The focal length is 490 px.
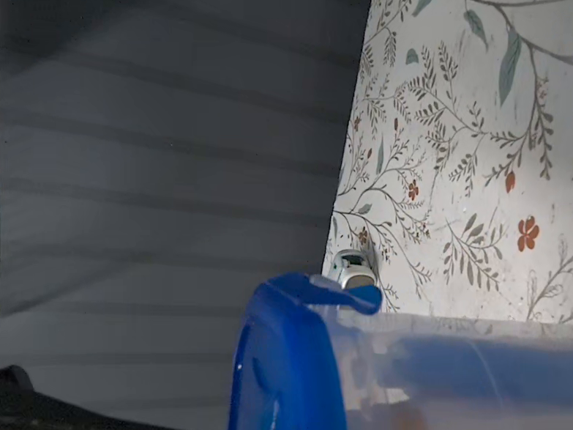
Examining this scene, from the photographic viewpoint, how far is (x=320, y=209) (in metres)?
0.59

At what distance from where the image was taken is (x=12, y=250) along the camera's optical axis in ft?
1.75

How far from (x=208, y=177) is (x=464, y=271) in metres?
0.33

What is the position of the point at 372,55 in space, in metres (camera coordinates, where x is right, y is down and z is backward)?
(0.082, -0.134, -0.455)

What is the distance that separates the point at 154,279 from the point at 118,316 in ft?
0.17

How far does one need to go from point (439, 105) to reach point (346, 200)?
0.547 feet

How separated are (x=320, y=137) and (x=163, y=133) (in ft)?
0.52

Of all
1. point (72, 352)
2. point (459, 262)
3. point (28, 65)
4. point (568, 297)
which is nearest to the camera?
point (568, 297)

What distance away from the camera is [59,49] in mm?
501

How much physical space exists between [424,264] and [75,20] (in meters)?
0.37

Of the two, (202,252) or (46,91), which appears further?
(202,252)

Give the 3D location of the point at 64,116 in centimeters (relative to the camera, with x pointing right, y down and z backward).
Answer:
(-18.8, -7.8, -51.4)

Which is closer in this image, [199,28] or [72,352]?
[199,28]

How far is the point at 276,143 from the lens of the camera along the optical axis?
558 millimetres

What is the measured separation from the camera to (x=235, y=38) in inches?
20.69

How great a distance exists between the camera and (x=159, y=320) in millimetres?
581

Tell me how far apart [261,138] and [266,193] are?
56 mm

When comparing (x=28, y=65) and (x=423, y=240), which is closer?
(x=423, y=240)

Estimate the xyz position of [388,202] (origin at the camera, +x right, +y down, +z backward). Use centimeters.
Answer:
(8.4, -0.9, -39.2)

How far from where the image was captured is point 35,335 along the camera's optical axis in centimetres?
55.7

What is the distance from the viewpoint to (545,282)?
8.40 inches

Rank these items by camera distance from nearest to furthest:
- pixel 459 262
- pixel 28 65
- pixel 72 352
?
pixel 459 262 < pixel 28 65 < pixel 72 352

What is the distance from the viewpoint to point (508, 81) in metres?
0.26
